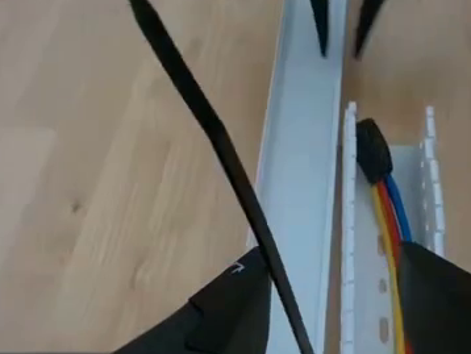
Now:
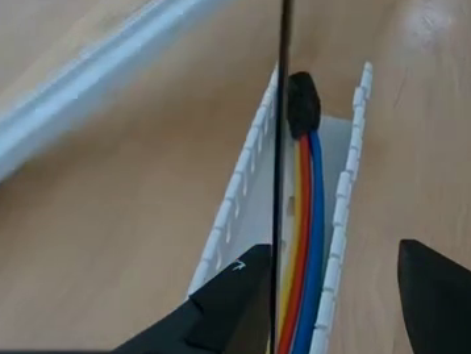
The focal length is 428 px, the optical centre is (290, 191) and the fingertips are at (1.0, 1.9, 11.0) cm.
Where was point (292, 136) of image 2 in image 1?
[369, 181]
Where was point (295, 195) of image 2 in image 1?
[384, 236]
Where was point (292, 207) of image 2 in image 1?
[383, 246]
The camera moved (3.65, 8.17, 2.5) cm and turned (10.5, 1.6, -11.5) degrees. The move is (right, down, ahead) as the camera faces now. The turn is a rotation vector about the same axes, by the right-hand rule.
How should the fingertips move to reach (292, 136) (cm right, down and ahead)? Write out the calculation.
Same point in image 1: (369, 181)
Lens distortion: small
Corrected for the turn = (369, 181) rotated by (-10.5, -1.6, 11.5) degrees = (350, 274)
Parallax in y = 274 - 136 = 138 px
Pixels from centre = 274 - 191 = 83 px
Depth = (focal length · move down - pixels from centre · move ahead) / parallax = (428 · 8.17 - 83 · 2.5) / 138 = (3496.76 - 207.5) / 138 = 3289.26 / 138 = 23.8 cm
Right of the camera = (x - centre x) · depth / focal length = (292 - 290) · 23.8 / 428 = 0.1 cm
Down from the camera = (y - centre y) · depth / focal length = (136 - 191) · 23.8 / 428 = -3.1 cm
Offset = (right, down, depth) - fingertips = (0.1, -3.1, 23.8) - (1.0, 1.9, 11.0) = (-0.9, -5.0, 12.8) cm
Between the fingers? no
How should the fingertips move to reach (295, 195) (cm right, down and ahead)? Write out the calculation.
Same point in image 1: (384, 236)
Lens distortion: small
Corrected for the turn = (384, 236) rotated by (-10.5, -1.6, 11.5) degrees = (356, 334)
Parallax in y = 334 - 195 = 139 px
Pixels from centre = 334 - 191 = 143 px
Depth = (focal length · move down - pixels from centre · move ahead) / parallax = (428 · 8.17 - 143 · 2.5) / 139 = (3496.76 - 357.5) / 139 = 3139.26 / 139 = 22.6 cm
Right of the camera = (x - centre x) · depth / focal length = (295 - 290) · 22.6 / 428 = 0.3 cm
Down from the camera = (y - centre y) · depth / focal length = (195 - 191) · 22.6 / 428 = 0.2 cm
Offset = (right, down, depth) - fingertips = (0.3, 0.2, 22.6) - (1.0, 1.9, 11.0) = (-0.7, -1.7, 11.6) cm
Between the fingers? no
